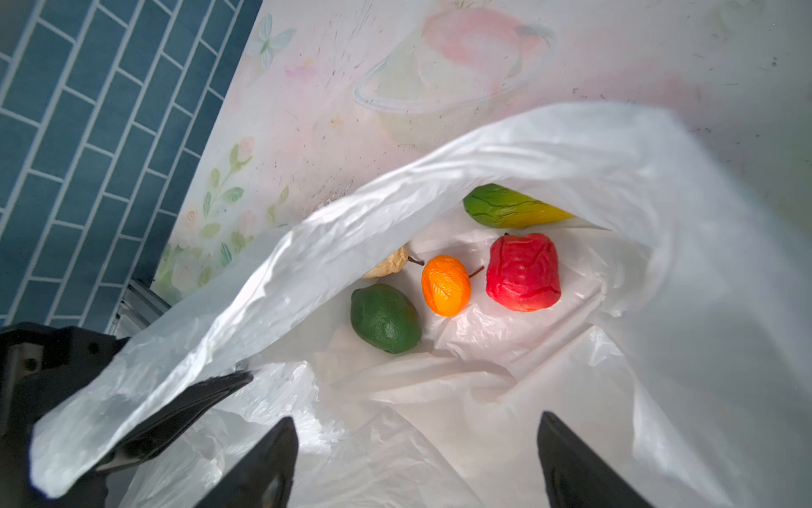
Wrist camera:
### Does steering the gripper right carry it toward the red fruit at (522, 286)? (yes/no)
Yes

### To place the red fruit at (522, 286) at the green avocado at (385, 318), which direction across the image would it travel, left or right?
Left

